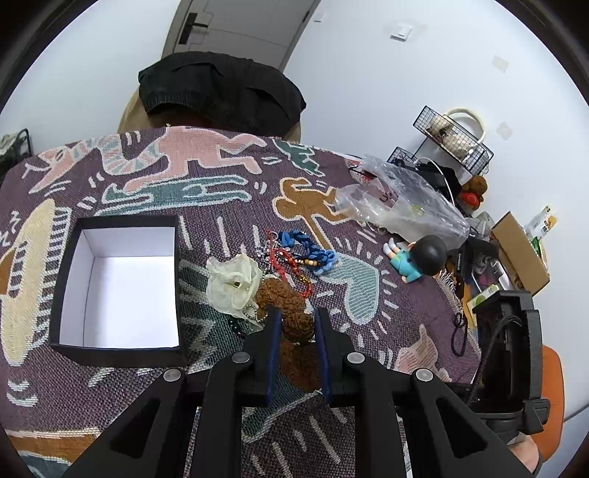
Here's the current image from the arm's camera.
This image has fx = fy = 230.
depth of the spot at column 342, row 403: 2.6 inches
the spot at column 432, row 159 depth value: 27.1 inches
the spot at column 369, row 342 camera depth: 9.4 inches
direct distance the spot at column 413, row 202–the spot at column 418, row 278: 6.7 inches
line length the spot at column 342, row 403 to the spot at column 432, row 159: 35.5 inches
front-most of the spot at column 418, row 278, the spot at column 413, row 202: the spot at column 418, row 278
